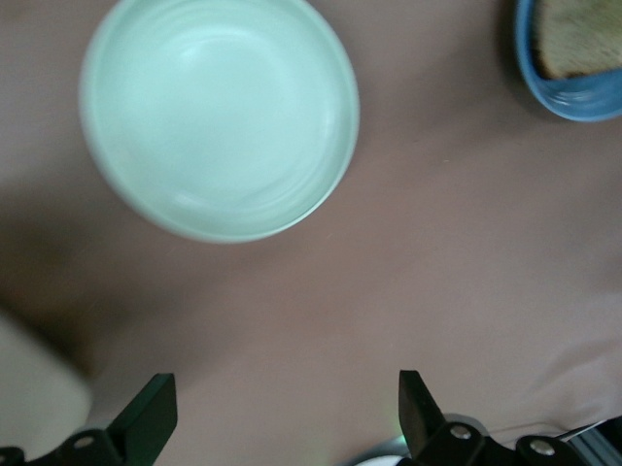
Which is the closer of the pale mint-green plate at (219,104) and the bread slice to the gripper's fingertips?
pale mint-green plate
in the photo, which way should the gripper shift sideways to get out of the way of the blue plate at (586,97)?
left
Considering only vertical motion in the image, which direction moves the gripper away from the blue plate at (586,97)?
down
